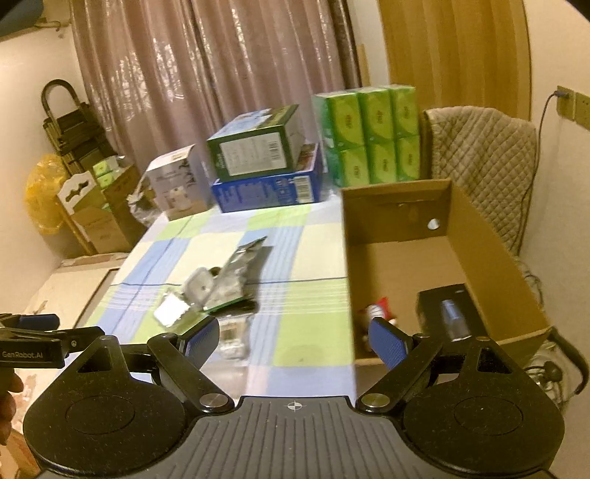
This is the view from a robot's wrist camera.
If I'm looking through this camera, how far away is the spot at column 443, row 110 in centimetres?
around 61.5 cm
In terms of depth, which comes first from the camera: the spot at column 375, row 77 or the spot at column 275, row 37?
the spot at column 375, row 77
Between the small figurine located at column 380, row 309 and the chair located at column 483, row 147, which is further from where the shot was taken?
the chair
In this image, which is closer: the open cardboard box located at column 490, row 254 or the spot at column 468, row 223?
the open cardboard box located at column 490, row 254
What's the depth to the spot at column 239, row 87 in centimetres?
around 141.2 cm
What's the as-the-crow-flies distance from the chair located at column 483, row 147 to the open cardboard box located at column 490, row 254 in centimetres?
around 53.6 cm
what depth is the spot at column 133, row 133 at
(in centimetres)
around 160.6 cm
